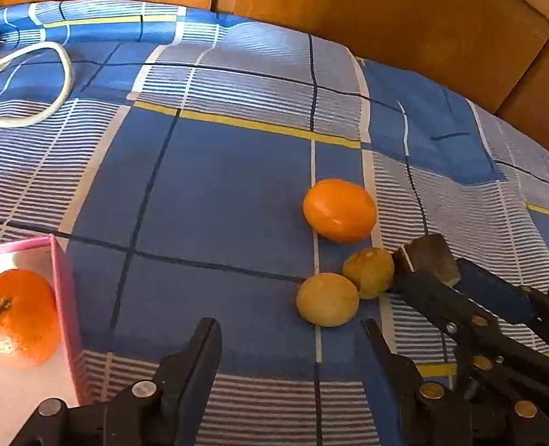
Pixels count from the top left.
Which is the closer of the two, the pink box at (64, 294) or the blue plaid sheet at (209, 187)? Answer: the pink box
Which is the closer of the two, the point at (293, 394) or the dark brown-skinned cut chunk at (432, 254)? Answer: the point at (293, 394)
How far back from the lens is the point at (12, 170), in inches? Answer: 6.1 inches
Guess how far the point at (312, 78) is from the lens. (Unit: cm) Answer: 24.9 centimeters
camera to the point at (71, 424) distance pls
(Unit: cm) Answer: 6.2 centimeters
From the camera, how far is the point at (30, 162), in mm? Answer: 161 millimeters
